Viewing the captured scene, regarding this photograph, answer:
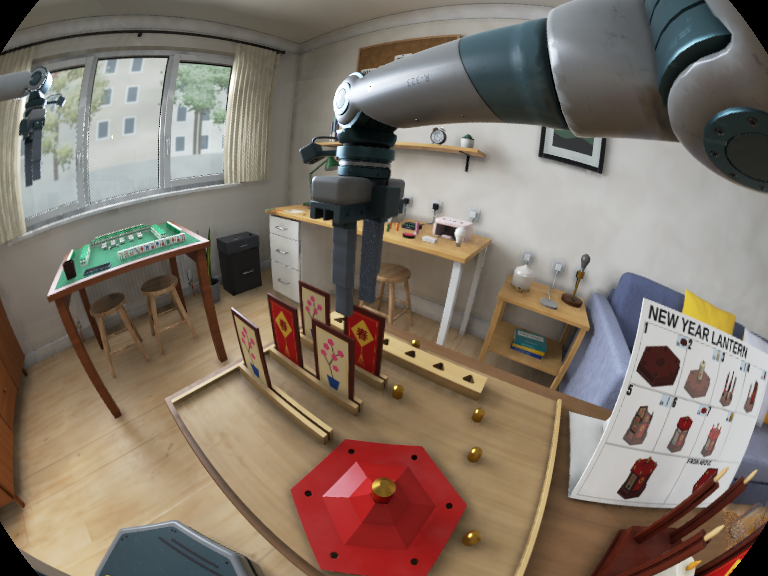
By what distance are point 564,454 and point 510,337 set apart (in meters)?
1.381

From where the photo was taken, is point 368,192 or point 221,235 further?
point 221,235

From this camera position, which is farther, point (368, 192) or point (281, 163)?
point (281, 163)

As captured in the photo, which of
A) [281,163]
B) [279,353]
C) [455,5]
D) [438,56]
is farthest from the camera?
[281,163]

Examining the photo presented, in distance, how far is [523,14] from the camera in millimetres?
952

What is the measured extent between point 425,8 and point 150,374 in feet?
10.181

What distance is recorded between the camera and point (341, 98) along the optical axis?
24.6 cm

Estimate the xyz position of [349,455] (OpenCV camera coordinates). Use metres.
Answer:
(-0.045, 0.221, 0.309)

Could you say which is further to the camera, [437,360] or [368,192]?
[437,360]

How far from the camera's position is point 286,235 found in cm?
192.0

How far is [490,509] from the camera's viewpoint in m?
0.243

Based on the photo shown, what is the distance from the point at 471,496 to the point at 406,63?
47.0 cm

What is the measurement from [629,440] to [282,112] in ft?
10.265

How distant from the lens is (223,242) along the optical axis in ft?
6.465

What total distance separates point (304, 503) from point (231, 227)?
256.7cm

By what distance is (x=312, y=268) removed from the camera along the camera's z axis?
2.043 m

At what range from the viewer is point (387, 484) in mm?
219

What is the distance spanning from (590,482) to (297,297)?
82.35 inches

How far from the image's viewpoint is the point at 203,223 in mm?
1988

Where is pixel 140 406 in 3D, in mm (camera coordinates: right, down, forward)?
(-1317, 641, 942)

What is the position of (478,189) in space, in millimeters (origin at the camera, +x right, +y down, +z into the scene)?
(626, -652, 1641)

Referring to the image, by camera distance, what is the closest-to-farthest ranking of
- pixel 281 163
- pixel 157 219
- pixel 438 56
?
1. pixel 438 56
2. pixel 157 219
3. pixel 281 163

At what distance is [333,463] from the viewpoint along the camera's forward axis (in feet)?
0.965
